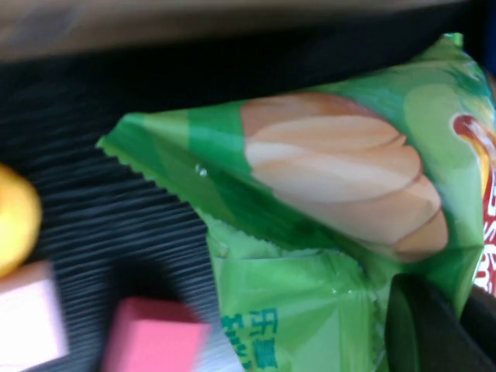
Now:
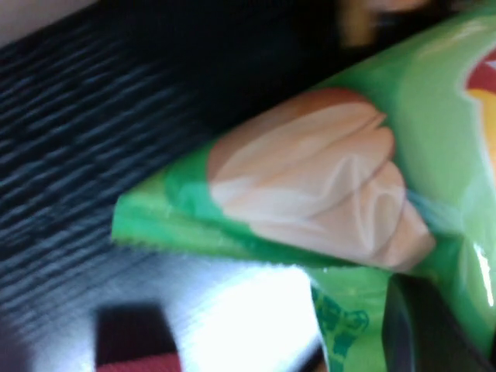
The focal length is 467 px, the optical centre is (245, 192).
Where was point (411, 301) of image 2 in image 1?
on the gripper
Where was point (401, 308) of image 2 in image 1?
on the gripper
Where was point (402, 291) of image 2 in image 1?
on the gripper
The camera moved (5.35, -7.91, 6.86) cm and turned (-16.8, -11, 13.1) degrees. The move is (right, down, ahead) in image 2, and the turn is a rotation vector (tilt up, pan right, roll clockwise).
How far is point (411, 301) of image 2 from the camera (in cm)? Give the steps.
Same point in image 1: it moves with the camera, so can't triangulate
Depth: about 9.7 cm
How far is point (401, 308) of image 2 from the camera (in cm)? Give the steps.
Same point in image 1: it moves with the camera, so can't triangulate
Depth: about 10.1 cm
